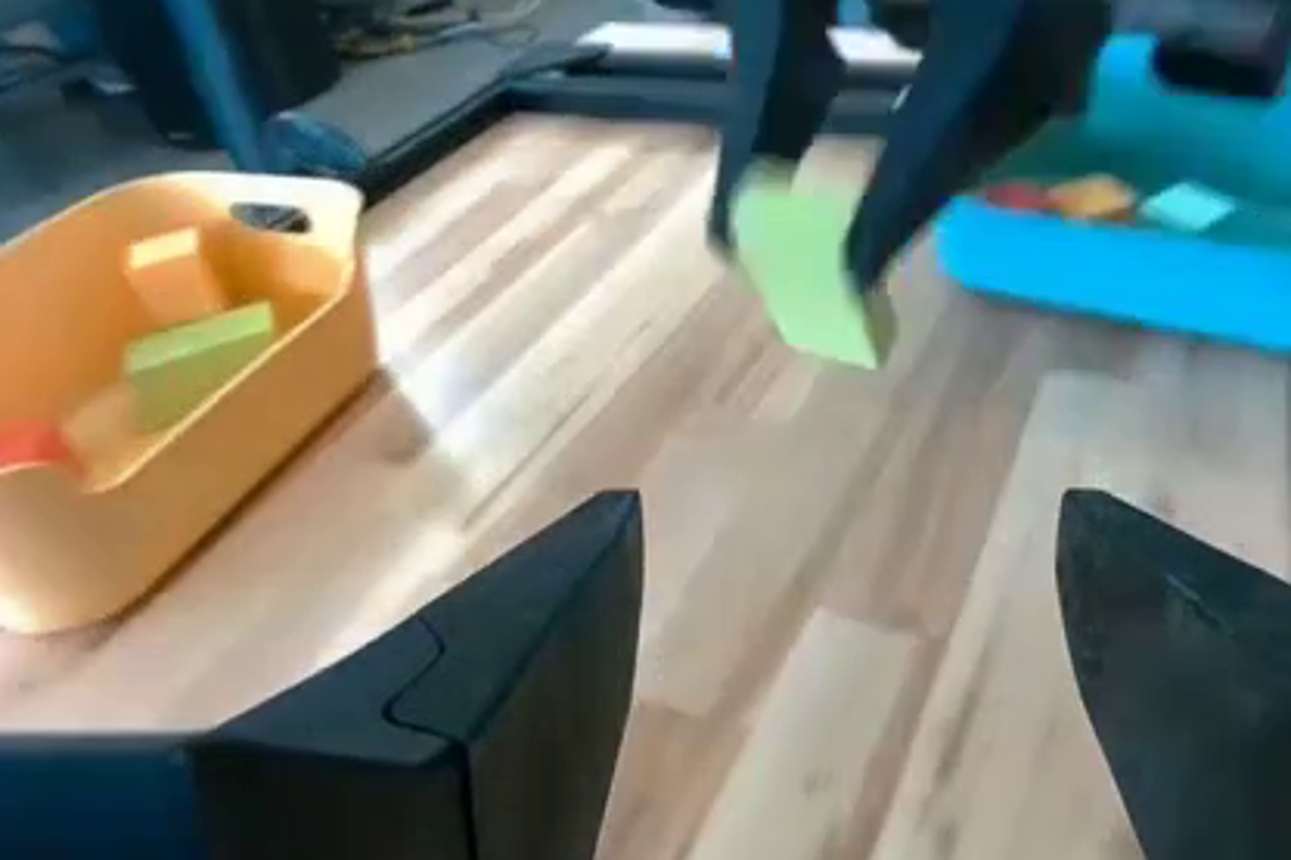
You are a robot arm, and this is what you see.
If an object sitting exactly at the photo's centre swapped places with the orange block near (166, 265), which way would that object move, left or right?
=> left
True or false: from the camera, it is false that the green block near (786, 218) is left of the orange block near (166, 265)?
=> true
A rangefinder aimed at the orange block near (166, 265) accidentally measured the green block near (786, 218) instead. Is the resulting reading for the orange block near (166, 265) too low or too high?
=> too low
